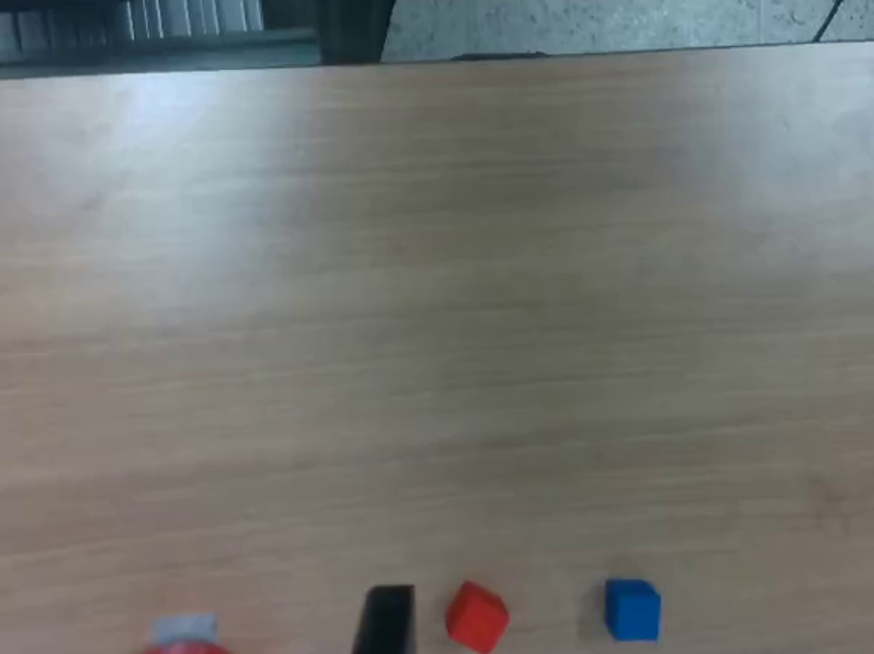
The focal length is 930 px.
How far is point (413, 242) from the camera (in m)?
0.52
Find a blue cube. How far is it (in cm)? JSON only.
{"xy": [634, 604], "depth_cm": 52.6}
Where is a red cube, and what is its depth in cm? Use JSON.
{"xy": [478, 616], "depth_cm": 51.0}
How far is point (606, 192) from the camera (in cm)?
53.2
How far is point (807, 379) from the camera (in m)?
0.56
